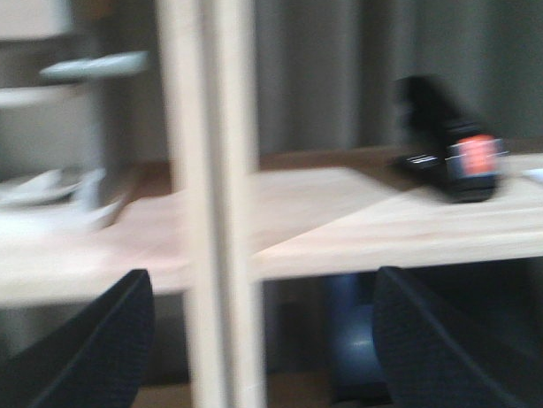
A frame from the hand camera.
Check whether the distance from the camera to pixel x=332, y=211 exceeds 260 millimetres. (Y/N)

Y

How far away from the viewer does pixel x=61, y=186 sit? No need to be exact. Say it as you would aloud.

three hundred seventy-nine millimetres

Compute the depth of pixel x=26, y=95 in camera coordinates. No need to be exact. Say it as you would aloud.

three hundred fourteen millimetres

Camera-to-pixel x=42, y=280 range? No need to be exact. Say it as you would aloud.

two hundred fifty-six millimetres

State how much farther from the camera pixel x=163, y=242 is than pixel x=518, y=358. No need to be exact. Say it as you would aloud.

two hundred twenty-two millimetres

